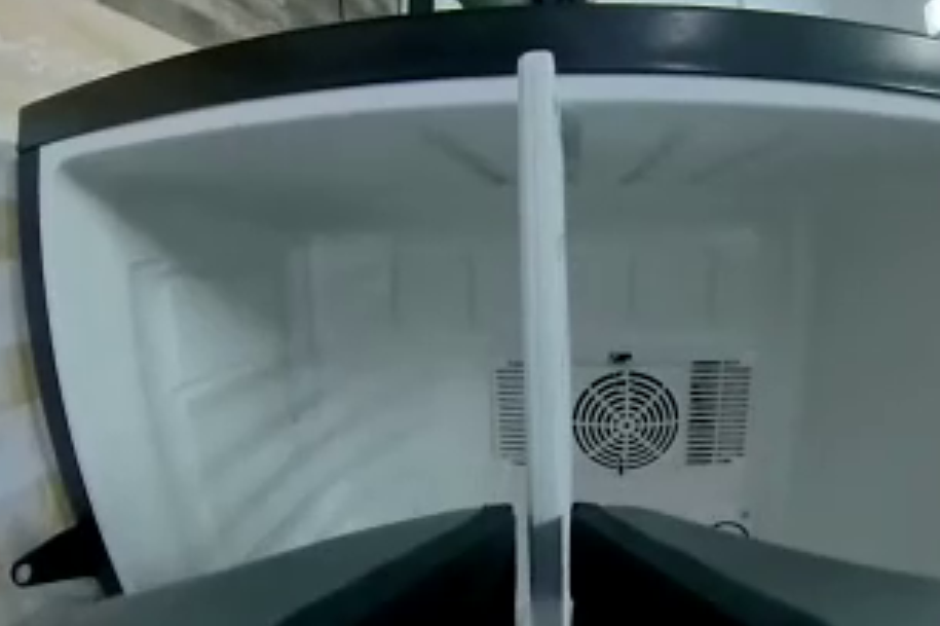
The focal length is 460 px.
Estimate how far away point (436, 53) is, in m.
0.13
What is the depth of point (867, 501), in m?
0.22
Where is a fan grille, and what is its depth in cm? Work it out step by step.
Location: (627, 414)
Opposite edges: (589, 457), (663, 383)
Size in the image = sqrt((663 - 589)^2 + (457 - 383)^2) = 105 px
True size ≈ 8.2 cm
Depth = focal length * true size / size in the image = 460 * 8.2 / 105 = 35.9 cm
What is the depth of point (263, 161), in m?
0.16
